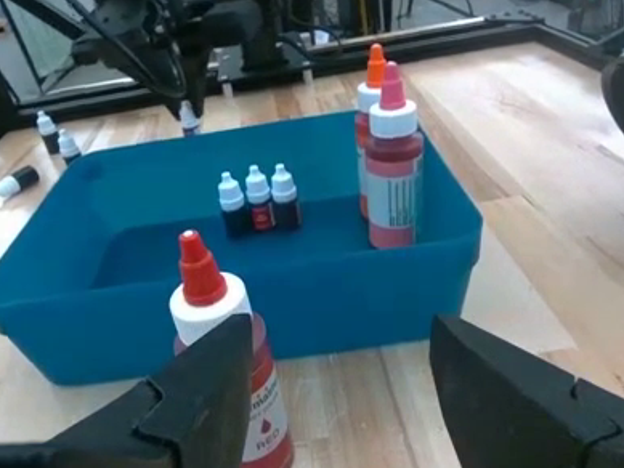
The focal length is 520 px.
Query: To carry the red bottle at 395,143 over to the white cap at 284,191, should the arm head toward the left side of the frame?
Result: yes
Query: Rotate the picture 90 degrees clockwise. Does the red bottle at 395,143 end up above or below the white cap at 284,191?
Result: below
